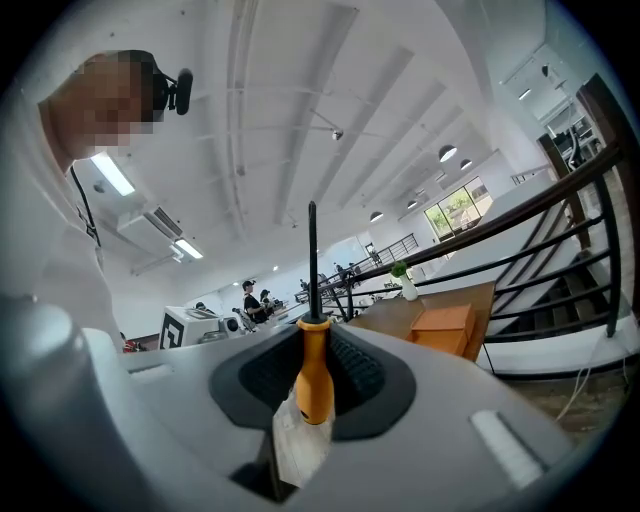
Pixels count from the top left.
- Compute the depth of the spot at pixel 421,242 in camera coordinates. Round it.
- 21 ft from the camera.
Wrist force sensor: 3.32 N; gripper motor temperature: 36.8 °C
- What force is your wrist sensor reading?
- 3.32 N
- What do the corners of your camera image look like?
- Dark, with a rounded black border
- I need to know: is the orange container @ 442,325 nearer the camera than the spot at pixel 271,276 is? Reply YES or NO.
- YES
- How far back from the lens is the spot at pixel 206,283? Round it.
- The spot at pixel 206,283 sits about 15 ft away.
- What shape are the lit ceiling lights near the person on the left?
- Long, thin rectangles
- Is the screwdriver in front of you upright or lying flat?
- Upright
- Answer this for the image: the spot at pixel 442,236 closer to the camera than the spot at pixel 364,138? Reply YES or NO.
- NO
